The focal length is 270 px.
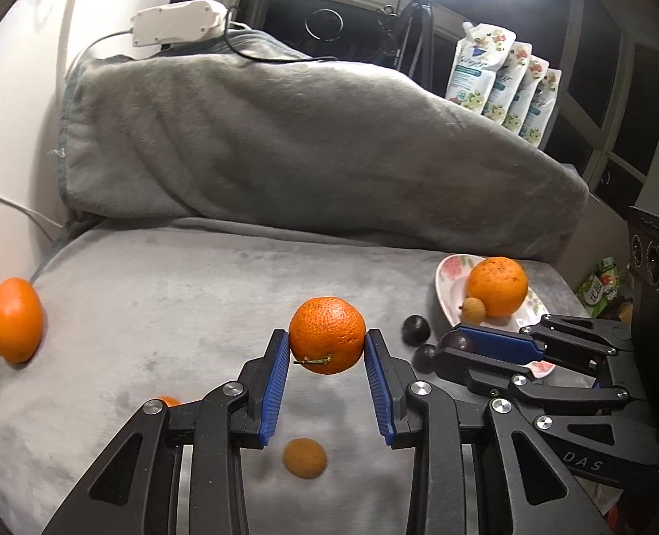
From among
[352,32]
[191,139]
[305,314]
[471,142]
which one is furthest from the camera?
[352,32]

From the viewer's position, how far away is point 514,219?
1.173 ft

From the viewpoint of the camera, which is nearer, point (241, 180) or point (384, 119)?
point (384, 119)

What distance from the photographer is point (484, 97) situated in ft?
1.238

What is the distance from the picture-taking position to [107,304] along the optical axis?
0.596 feet

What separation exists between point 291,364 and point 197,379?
7.1cm

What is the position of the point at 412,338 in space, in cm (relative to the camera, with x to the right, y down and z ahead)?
(7.3, 6.2, 22.4)

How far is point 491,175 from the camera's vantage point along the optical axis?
11.73 inches

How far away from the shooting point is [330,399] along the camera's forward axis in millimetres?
178

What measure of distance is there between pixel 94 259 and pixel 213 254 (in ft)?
0.465

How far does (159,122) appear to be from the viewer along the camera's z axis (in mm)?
206

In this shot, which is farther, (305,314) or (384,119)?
(384,119)

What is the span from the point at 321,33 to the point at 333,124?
4.531 ft

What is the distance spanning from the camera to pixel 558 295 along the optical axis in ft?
1.155

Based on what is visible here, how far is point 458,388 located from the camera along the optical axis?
199mm

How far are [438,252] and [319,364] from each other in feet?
0.976

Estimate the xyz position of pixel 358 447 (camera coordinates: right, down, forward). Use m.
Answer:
(0.019, 0.120, 0.153)

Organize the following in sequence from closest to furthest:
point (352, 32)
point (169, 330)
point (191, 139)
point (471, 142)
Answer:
point (169, 330)
point (191, 139)
point (471, 142)
point (352, 32)

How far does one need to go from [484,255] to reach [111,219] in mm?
541

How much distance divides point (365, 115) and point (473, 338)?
0.214 m

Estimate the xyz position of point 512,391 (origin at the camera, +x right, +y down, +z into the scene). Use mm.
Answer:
(81, 55, 92)

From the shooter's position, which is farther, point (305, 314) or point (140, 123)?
point (140, 123)

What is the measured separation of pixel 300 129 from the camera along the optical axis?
0.232 m
